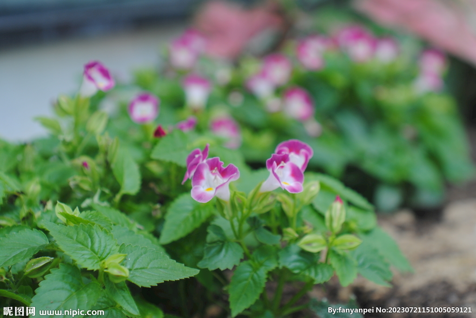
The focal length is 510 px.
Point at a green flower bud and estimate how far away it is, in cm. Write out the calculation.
Pixel: (335, 216)
Edge pixels: (333, 232), (339, 196)
Size in the image = sqrt((339 - 333)**2 + (232 - 196)**2) = 36 px
Real size ~ 2.3 cm
Depth = focal length * real size / size in the image = 510 * 2.3 / 36 = 32.6 cm
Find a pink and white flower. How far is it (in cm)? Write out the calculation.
Pixel: (213, 180)
Edge pixels: (192, 196), (234, 165)
Size in the image = sqrt((234 - 192)**2 + (196 - 165)**2) = 52 px
Real size ~ 2.9 cm
Depth = focal length * real size / size in the image = 510 * 2.9 / 52 = 28.4 cm
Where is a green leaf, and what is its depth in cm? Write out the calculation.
Pixel: (152, 266)
Edge pixels: (119, 250), (196, 274)
Size in the image = sqrt((196 - 119)**2 + (274 - 250)**2) = 81 px
Real size ~ 4.3 cm
Depth = focal length * real size / size in the image = 510 * 4.3 / 81 = 27.1 cm
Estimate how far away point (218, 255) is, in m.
0.30
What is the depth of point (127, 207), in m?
0.35
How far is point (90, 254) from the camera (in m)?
0.28
